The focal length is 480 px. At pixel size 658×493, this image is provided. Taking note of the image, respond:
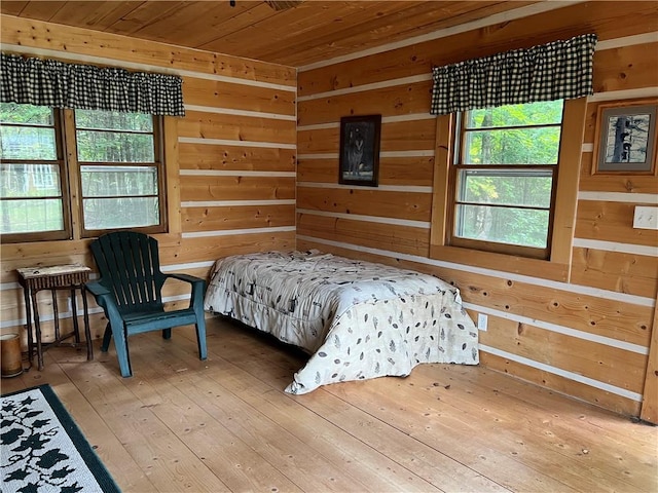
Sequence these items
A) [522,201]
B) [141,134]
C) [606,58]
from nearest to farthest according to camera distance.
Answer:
1. [606,58]
2. [522,201]
3. [141,134]

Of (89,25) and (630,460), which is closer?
(630,460)

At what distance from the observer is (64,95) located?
3.51m

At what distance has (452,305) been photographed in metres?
3.51

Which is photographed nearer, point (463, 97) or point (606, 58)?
point (606, 58)

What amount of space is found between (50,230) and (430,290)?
113 inches

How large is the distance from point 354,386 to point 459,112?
2039 mm

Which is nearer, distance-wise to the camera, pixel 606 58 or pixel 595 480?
pixel 595 480

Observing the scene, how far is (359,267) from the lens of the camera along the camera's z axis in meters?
3.90

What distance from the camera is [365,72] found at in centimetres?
412

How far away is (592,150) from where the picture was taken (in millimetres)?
2785

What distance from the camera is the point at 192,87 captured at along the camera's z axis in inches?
165

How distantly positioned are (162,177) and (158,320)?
1.38 m

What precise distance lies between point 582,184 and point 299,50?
2539 millimetres

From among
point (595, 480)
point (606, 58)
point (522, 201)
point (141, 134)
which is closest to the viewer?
point (595, 480)

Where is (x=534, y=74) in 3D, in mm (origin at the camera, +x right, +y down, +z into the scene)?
(1243, -1043, 2928)

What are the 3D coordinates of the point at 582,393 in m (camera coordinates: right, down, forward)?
(1.55, 0.90, 2.96)

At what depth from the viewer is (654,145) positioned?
255 centimetres

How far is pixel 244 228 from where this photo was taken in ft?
15.3

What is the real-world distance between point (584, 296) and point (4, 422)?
11.0 feet

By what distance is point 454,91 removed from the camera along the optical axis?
337cm

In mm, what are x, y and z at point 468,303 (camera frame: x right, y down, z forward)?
(1018, 417, 3531)

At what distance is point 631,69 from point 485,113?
3.00 feet
